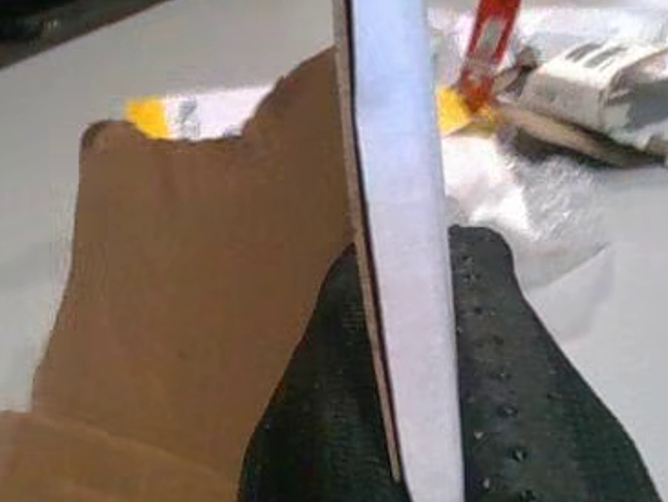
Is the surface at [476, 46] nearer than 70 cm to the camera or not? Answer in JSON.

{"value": true}

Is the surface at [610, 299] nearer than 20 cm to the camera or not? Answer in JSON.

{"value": false}

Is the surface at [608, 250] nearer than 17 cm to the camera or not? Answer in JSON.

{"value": false}

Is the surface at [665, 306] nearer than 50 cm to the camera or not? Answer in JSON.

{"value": true}

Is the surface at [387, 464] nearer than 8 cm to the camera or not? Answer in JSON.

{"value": true}

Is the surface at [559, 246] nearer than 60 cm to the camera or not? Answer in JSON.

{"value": true}

